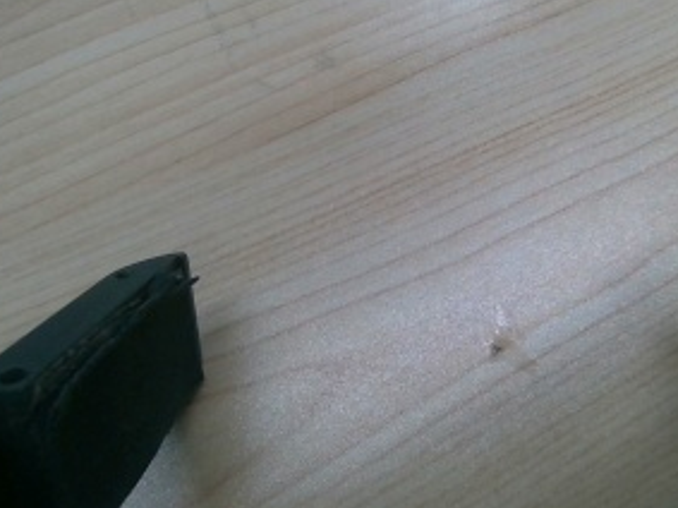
**Question:** Pick the nearer of pixel x=453, y=458 and pixel x=406, y=192. Tell me briefly.
**Answer:** Pixel x=453, y=458, I think.

**Question:** Looking at this photo, what's the depth of pixel x=140, y=360, in metres? A rough figure will do. Tell me briefly.
**Answer:** 0.07 m.

**Question:** Estimate the real-world distance between pixel x=674, y=39 and pixel x=140, y=360. Answer in metres. A rough figure will do. Tell me briefly.
**Answer:** About 0.14 m apart.

**Question:** Range to pixel x=360, y=231, in metres? A rough figure will do. Tell me briefly.
**Answer:** Maybe 0.11 m.

**Question:** distance camera pixel x=401, y=334
Answer in metres. A rough figure will do. Tell me briefly.
**Answer:** Estimated at 0.10 m.

**Question:** How far does the camera sit from pixel x=674, y=39, in metres? A rough figure will do. Tell me briefly.
**Answer:** Depth: 0.12 m.

**Question:** Compute the depth of pixel x=250, y=300 in camera coordinates. Answer in metres. A rough figure will do. Tell me briefly.
**Answer:** It's 0.11 m away.

